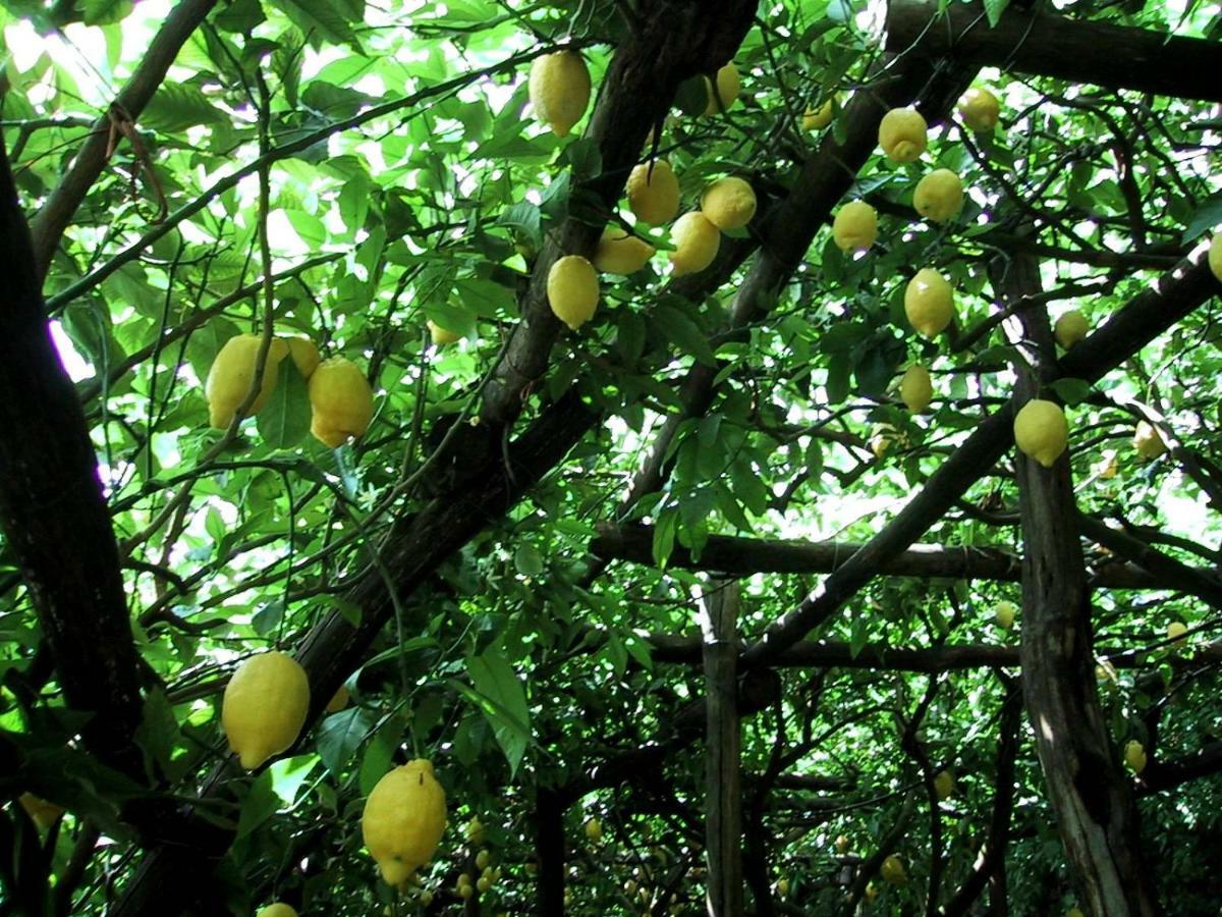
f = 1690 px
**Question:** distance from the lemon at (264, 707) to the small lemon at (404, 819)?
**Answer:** Roughly 0.14 meters

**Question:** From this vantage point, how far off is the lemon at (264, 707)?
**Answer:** Roughly 1.32 meters

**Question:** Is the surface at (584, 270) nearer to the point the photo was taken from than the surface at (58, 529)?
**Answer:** No

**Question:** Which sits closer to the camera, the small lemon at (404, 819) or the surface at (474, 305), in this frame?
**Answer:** The small lemon at (404, 819)

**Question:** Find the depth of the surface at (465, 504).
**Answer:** Roughly 1.76 meters

